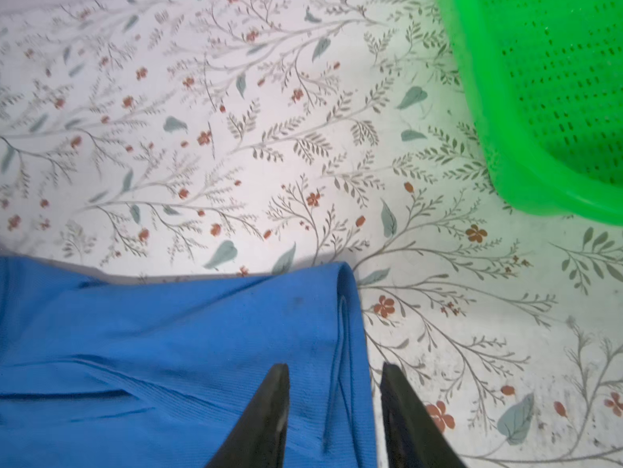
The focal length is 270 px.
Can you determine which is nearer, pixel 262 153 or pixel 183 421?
pixel 183 421

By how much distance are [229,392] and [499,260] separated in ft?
0.733

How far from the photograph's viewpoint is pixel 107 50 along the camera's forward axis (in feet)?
1.228

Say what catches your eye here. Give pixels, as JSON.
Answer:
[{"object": "bright green mesh basket", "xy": [535, 193]}]

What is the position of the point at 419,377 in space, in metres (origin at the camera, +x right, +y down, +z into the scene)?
(0.078, 0.095, 0.186)

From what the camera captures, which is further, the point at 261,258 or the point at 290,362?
the point at 261,258

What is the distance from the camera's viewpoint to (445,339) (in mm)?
187

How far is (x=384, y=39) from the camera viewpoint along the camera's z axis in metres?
0.268

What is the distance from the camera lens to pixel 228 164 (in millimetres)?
276

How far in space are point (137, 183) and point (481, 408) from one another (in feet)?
1.181

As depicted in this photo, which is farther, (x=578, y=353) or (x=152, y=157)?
(x=152, y=157)

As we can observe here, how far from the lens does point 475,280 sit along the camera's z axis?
0.626 feet

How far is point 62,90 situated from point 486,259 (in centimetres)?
52.6

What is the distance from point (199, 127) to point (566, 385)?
376 millimetres

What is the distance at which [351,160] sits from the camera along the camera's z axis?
0.242m

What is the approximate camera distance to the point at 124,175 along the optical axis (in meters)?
0.306

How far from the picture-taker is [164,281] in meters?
0.260

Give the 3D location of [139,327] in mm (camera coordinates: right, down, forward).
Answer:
(-142, 73, 239)
